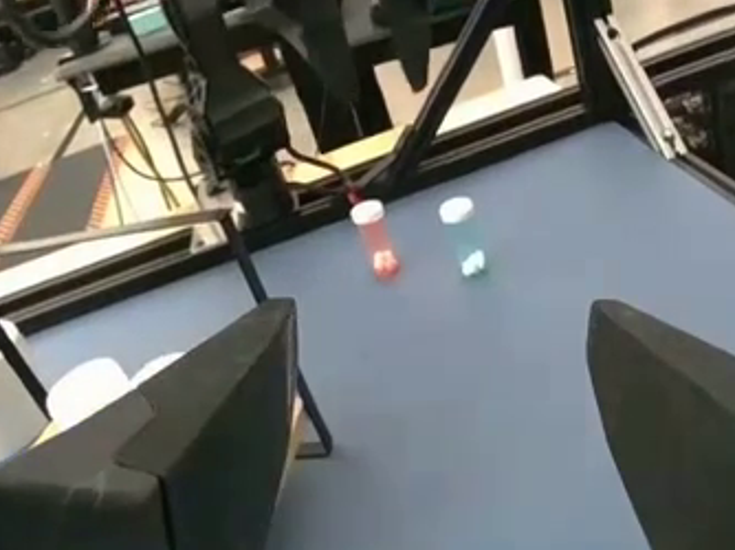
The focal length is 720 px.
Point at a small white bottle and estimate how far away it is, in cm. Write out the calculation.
Pixel: (454, 212)
Edges: (453, 198), (473, 277)
Size in the image = √((473 − 453)² + (277 − 198)²) = 81 px
Real size ≈ 6.7 cm
Depth = focal length × real size ÷ size in the image = 720 × 6.7 ÷ 81 = 59.6 cm
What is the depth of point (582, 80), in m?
0.725
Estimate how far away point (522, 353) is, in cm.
48.3
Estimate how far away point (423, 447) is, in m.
0.439
